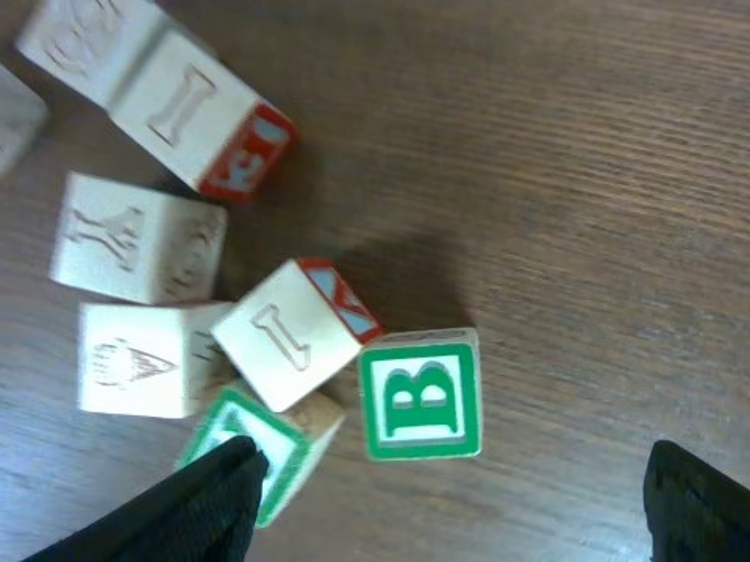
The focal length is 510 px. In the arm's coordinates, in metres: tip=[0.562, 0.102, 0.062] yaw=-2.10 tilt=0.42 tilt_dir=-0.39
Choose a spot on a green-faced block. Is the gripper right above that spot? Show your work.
Green-faced block: at (417, 366)
Where the gripper would land: (458, 414)
Offset right in the picture ≈ -0.011 m
Offset up in the picture ≈ 0.012 m
Picture right, in the arm's axes = (cos(yaw), sin(yaw)) = (cos(-2.10), sin(-2.10)) = (-0.505, -0.863)
Picture up, in the arm's axes = (-sin(yaw), cos(yaw)) = (0.863, -0.505)
Move = offset right × picture right + offset up × picture up = -0.011 × (-0.505, -0.863) + 0.012 × (0.863, -0.505) = (0.016, 0.003) m
Target = tip + move = (0.562, 0.102) + (0.016, 0.003) = (0.578, 0.105) m
Distance to move = √(0.016² + 0.003²) = 0.016 m
Lined up (within 0.02 m)? 0.016 < 0.02, so yes
